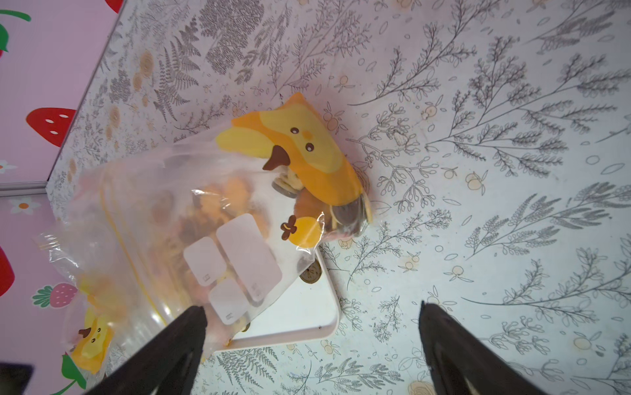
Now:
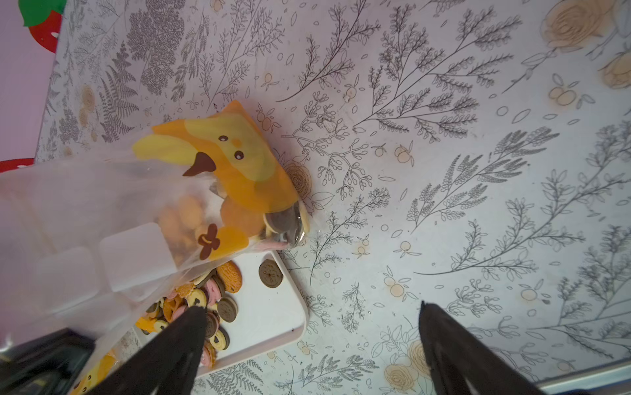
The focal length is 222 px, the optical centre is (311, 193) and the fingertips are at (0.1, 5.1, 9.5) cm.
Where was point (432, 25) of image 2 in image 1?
[534, 61]
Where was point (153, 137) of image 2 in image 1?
[233, 129]
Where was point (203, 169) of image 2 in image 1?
[280, 162]
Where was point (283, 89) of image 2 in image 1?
[358, 94]
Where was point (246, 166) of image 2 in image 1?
[317, 158]
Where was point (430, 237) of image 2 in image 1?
[486, 267]
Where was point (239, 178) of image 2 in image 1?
[311, 169]
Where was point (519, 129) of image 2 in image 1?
[608, 181]
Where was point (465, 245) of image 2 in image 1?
[523, 282]
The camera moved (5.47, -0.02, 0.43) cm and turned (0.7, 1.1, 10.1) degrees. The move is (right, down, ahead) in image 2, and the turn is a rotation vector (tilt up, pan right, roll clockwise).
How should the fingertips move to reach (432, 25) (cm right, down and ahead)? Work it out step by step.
Match in image 1: (534, 61)
Lens distortion: small
With the camera's turn undone = (534, 61) rotated by (-0.7, -1.1, -10.1) degrees = (498, 31)
Parallax in x = 498 - 432 = 66 px
Pixels from centre = 498 - 311 = 187 px
Depth = (focal length × move right - pixels from centre × move ahead) / parallax = (222 × 5.47 - 187 × 0.43) / 66 = (1214.34 - 80.41) / 66 = 1133.93 / 66 = 17.2 cm
Right of the camera ≈ 9.5 cm
Down from the camera ≈ -12.2 cm
From the fingertips = (right, down, depth) - fingertips = (9.5, -12.2, 17.2) - (0.1, 5.1, 9.5) = (9.4, -17.3, 7.7) cm
Between the fingers? no
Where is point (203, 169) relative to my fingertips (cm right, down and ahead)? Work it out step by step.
Match in image 1: (280, 162)
Lens distortion: small
With the camera's turn undone = (280, 162) rotated by (-0.7, -1.1, -10.1) degrees = (271, 171)
Parallax in x = 271 - 203 = 68 px
Pixels from centre = 271 - 311 = -40 px
Depth = (focal length × move right - pixels from centre × move ahead) / parallax = (222 × 5.47 - (-40) × 0.43) / 68 = (1214.34 - (-17.2)) / 68 = 1231.54 / 68 = 18.1 cm
Right of the camera = (x - centre x) × depth / focal length = (203 - 311) × 18.1 / 222 = -8.8 cm
Down from the camera = (y - centre y) × depth / focal length = (169 - 193) × 18.1 / 222 = -2.0 cm
From the fingertips = (right, down, depth) - fingertips = (-8.8, -2.0, 18.1) - (0.1, 5.1, 9.5) = (-8.9, -7.1, 8.6) cm
Between the fingers? no
